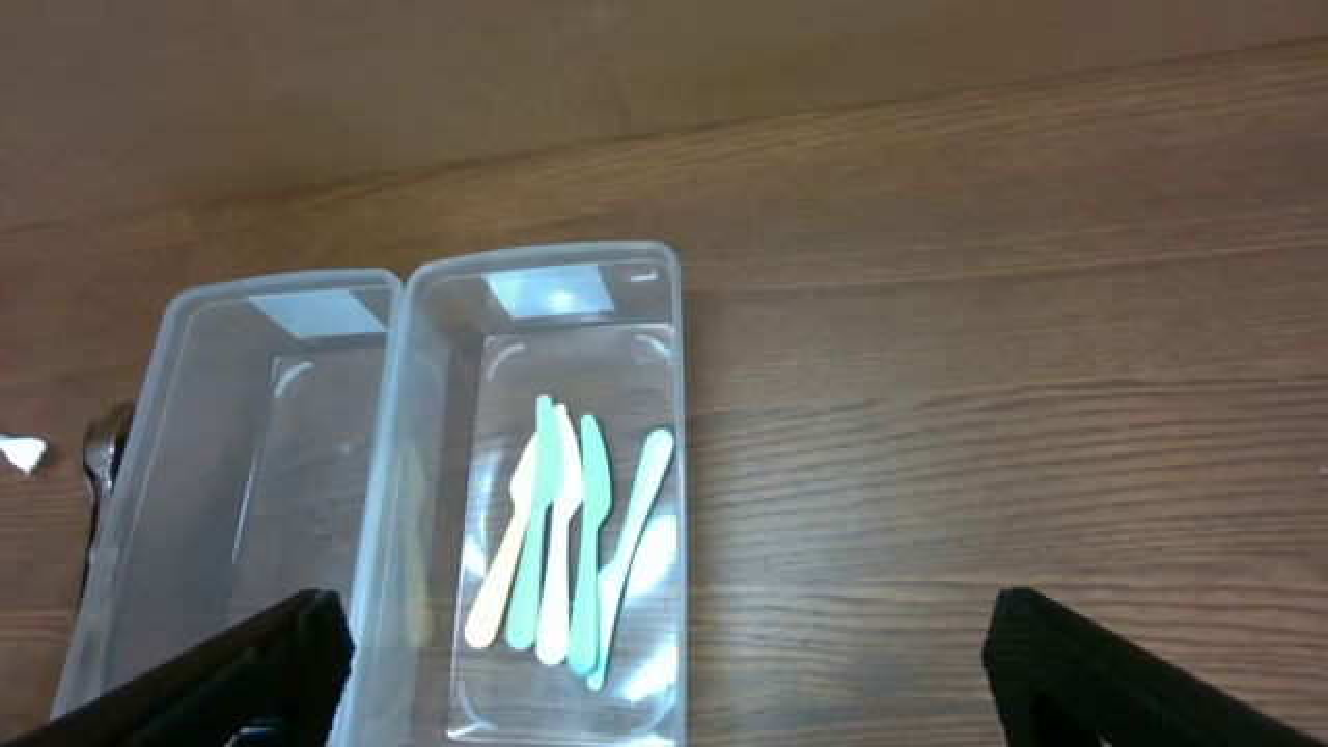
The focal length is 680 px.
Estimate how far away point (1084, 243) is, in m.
0.481
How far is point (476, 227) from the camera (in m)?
0.584
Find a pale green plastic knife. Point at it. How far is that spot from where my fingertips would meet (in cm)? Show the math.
Where the fingertips would meet: pixel (656, 618), depth ≈ 9.5 cm
Pale green plastic knife: pixel (523, 611), depth ≈ 45.5 cm
Ahead = object depth − fingertip depth = 45.5 − 9.5 = 36.0 cm
Right of the fingertips ≈ -9.1 cm
Down from the fingertips ≈ 12.8 cm
Total distance = √(ahead² + right² + down²) = √(36.0² + (-9.1)² + 12.8²) = 39.3 cm
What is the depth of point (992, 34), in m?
0.494
